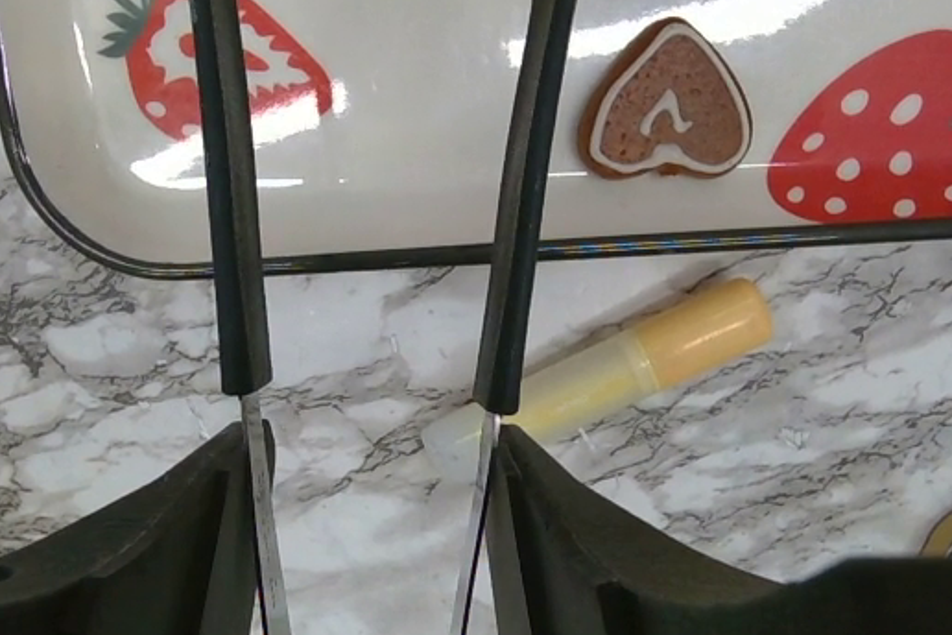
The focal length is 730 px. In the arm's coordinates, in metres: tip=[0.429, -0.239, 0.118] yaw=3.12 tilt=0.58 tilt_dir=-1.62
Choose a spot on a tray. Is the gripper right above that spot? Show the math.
Tray: pixel (827, 0)
Spot straight below the gripper: (381, 320)
Gap right in the picture ~ 0.131 m
Gap up in the picture ~ 0.098 m
Picture right, in the arm's axes = (cos(yaw), sin(yaw)) = (cos(3.12), sin(3.12)) = (-1.000, 0.022)
Picture up, in the arm's axes = (-sin(yaw), cos(yaw)) = (-0.022, -1.000)
Move = gap right * picture right + gap up * picture up = 0.131 * (-1.000, 0.022) + 0.098 * (-0.022, -1.000) = (-0.133, -0.095) m
Goal = tip + move = (0.429, -0.239) + (-0.133, -0.095) = (0.296, -0.334) m
Distance to move = sqrt((-0.133)**2 + (-0.095)**2) = 0.163 m
Lined up (within 0.02 m)? 0.163 >= 0.02, so no
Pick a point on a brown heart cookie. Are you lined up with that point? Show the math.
Brown heart cookie: pixel (666, 111)
Spot straight below the gripper: (381, 320)
Gap right in the picture ~ 0.084 m
Gap up in the picture ~ 0.067 m
Picture right, in the arm's axes = (cos(yaw), sin(yaw)) = (cos(3.12), sin(3.12)) = (-1.000, 0.022)
Picture up, in the arm's axes = (-sin(yaw), cos(yaw)) = (-0.022, -1.000)
Move = gap right * picture right + gap up * picture up = 0.084 * (-1.000, 0.022) + 0.067 * (-0.022, -1.000) = (-0.085, -0.065) m
Goal = tip + move = (0.429, -0.239) + (-0.085, -0.065) = (0.344, -0.304) m
Distance to move = sqrt((-0.085)**2 + (-0.065)**2) = 0.107 m
Lined up (within 0.02 m)? 0.107 >= 0.02, so no
